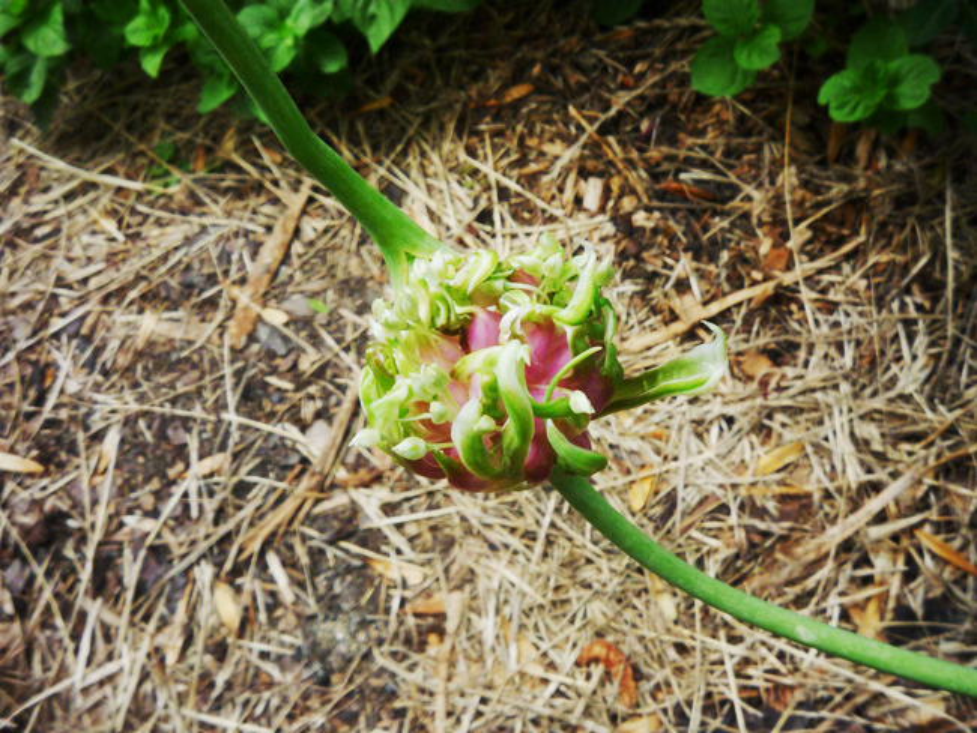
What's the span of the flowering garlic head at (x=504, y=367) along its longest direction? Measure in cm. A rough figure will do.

9 cm end to end.

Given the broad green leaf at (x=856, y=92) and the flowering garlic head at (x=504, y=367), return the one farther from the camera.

The farther one is the broad green leaf.

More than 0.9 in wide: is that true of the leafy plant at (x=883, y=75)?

Yes.

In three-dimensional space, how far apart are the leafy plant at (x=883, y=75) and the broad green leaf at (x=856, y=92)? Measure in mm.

10 mm

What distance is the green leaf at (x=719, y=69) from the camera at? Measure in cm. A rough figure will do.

Approximately 41 cm.

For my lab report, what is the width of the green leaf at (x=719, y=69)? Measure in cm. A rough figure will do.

I'd put it at 2 cm.

